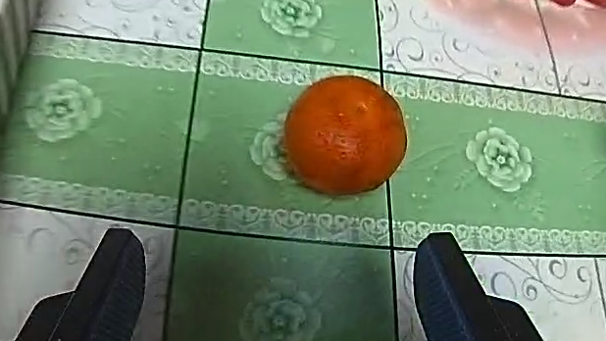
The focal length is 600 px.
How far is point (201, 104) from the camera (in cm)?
18.0
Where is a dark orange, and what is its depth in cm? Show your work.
Location: (346, 140)
Endpoints: (283, 135), (406, 135)
Size in pixels = 406 − 283 = 123 px
Actual size ≈ 3.2 cm
Depth = focal length × actual size / size in pixels = 600 × 3.2 / 123 = 15.6 cm
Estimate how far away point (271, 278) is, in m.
0.152
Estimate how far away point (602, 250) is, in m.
0.168
